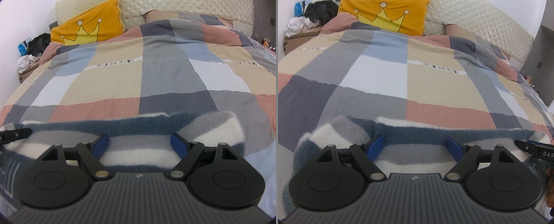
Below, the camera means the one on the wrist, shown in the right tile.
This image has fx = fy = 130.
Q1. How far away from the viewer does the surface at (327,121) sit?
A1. The camera is 7.4 in from the surface at (327,121).

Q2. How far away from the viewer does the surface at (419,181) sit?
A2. The camera is 2.3 in from the surface at (419,181).

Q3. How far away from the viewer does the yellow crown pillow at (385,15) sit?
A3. The camera is 25.9 in from the yellow crown pillow at (385,15).

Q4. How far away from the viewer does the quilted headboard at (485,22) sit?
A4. The camera is 31.5 in from the quilted headboard at (485,22).

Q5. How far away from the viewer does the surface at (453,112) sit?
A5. The camera is 11.8 in from the surface at (453,112).

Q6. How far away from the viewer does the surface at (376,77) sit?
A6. The camera is 12.7 in from the surface at (376,77).

